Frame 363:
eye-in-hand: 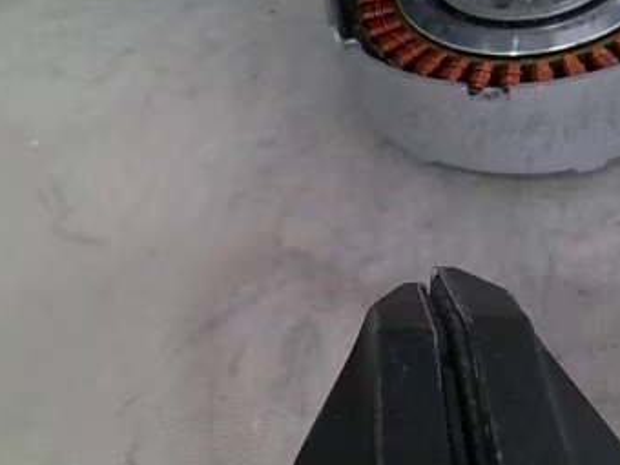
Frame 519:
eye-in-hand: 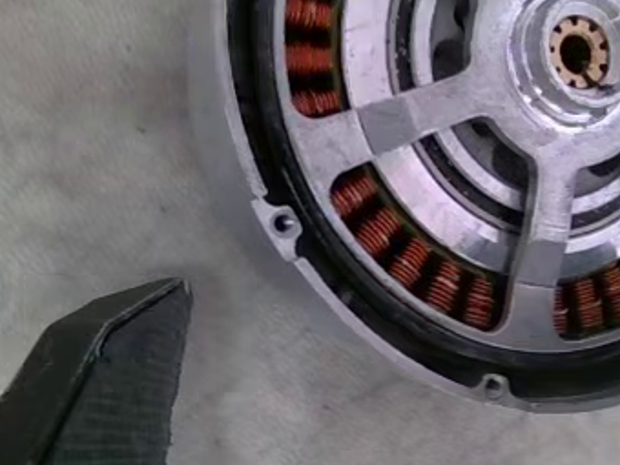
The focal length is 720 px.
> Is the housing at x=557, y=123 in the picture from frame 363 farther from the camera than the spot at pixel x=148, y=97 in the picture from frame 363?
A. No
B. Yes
A
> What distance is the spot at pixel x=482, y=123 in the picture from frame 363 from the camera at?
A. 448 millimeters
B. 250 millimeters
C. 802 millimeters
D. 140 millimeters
D
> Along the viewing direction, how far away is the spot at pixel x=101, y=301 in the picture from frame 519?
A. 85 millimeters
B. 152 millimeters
A
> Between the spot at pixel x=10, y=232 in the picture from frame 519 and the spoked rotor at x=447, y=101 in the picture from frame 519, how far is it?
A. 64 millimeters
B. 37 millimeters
A
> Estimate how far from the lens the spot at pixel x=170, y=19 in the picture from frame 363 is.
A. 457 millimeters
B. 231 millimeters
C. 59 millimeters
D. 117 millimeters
B
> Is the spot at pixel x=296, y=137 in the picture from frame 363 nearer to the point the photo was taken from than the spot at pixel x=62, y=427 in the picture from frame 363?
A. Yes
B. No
B
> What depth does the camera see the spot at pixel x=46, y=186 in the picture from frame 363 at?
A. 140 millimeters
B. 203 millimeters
B
